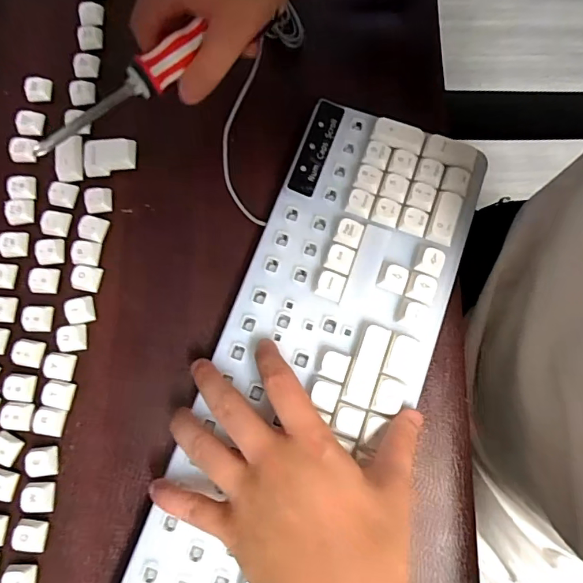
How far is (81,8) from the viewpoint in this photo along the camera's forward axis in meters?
0.367

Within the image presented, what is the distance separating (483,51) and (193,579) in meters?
1.300

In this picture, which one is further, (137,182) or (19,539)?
(137,182)

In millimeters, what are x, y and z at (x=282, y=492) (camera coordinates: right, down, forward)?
(-4, 96, 217)

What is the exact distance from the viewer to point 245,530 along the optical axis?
0.718 ft

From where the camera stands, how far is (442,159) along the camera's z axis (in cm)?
30.9

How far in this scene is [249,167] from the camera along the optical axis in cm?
34.4

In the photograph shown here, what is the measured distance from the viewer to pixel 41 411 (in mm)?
297

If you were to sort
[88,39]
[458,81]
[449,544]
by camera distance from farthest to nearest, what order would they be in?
[458,81], [88,39], [449,544]

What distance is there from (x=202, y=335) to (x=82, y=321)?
0.271 feet

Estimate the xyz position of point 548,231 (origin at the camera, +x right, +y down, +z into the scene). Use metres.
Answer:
(0.173, -0.040, 0.307)

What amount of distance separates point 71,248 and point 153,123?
11.0 centimetres

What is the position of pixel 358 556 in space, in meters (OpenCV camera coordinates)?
(0.029, 0.114, 0.197)

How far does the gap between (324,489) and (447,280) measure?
0.155m

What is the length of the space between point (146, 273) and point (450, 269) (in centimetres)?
21.0

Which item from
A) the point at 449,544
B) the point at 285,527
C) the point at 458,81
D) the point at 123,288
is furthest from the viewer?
the point at 458,81

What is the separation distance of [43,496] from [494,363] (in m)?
0.322

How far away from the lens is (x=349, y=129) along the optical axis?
1.057ft

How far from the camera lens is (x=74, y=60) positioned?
0.354 m

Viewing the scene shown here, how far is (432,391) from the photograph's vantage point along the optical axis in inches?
11.63

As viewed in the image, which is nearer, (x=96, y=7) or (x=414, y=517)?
(x=414, y=517)

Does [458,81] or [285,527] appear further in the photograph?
[458,81]

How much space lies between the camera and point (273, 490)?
219mm
